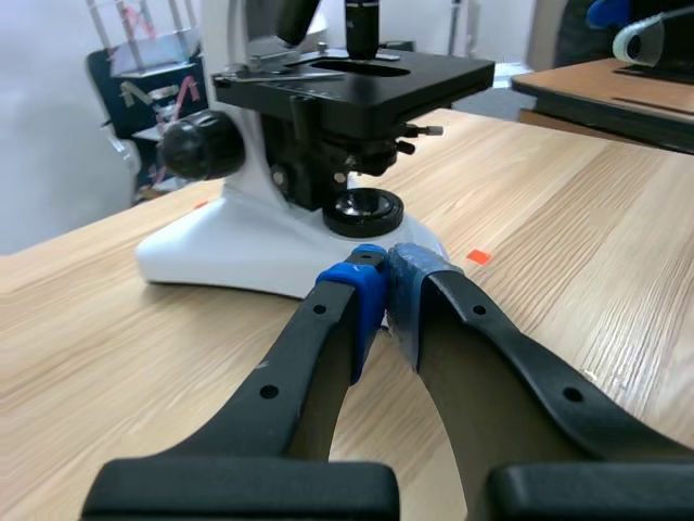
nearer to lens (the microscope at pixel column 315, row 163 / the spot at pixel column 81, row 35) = microscope at pixel column 315, row 163
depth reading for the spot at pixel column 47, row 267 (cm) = 43.6
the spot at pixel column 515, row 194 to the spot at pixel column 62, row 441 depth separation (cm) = 26.2
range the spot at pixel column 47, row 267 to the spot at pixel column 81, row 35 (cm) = 99.4
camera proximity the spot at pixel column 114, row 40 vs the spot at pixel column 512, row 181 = spot at pixel column 512, row 181
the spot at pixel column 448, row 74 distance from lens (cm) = 26.4
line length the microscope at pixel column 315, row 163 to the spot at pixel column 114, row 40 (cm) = 109.3
